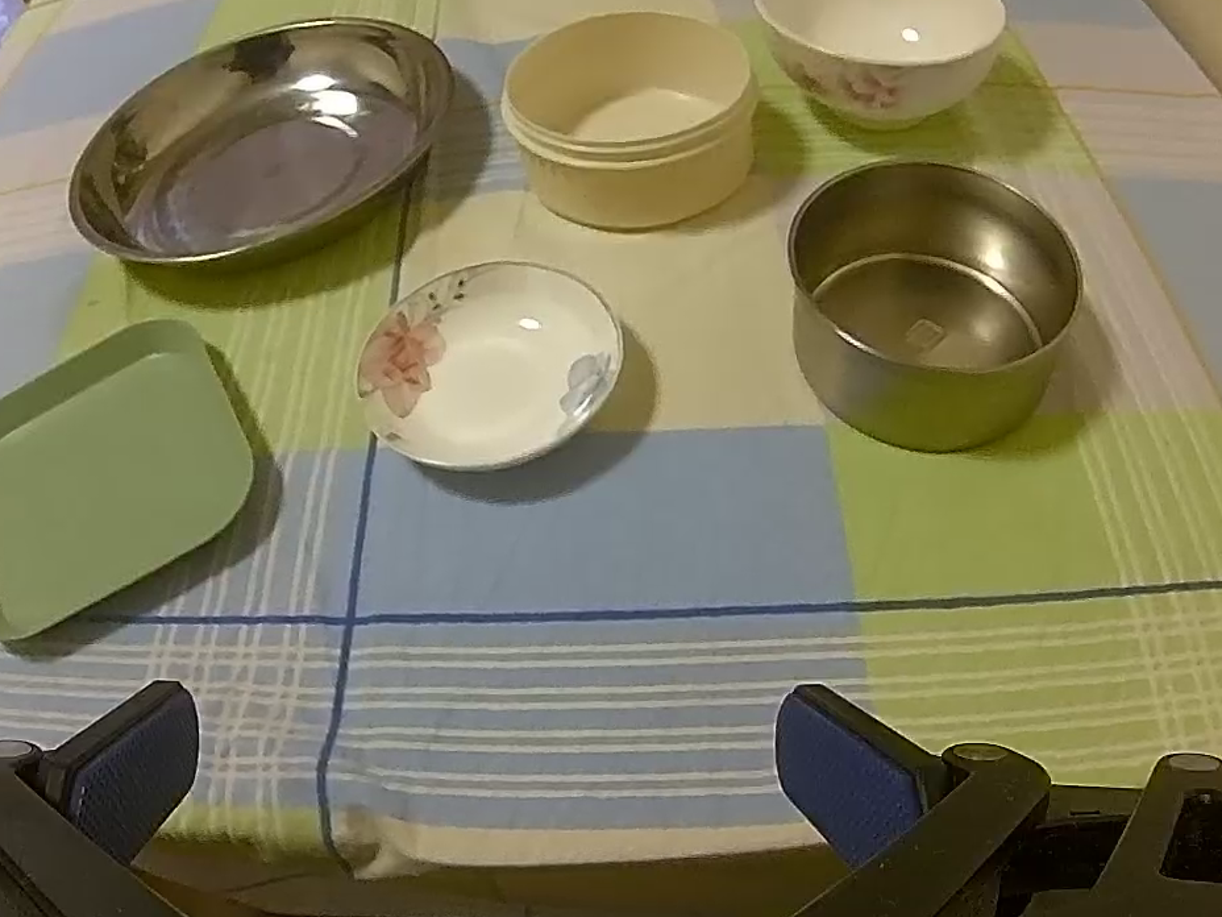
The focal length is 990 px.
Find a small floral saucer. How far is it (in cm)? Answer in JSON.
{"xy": [489, 366], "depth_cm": 40.6}
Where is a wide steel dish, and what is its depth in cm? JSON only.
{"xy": [264, 141], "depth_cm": 53.6}
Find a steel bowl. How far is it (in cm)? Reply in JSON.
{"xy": [934, 302], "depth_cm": 37.8}
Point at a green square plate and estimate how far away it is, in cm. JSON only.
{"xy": [99, 471], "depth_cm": 41.6}
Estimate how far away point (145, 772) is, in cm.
10.5
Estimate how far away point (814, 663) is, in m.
0.30
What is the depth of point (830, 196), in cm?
36.5
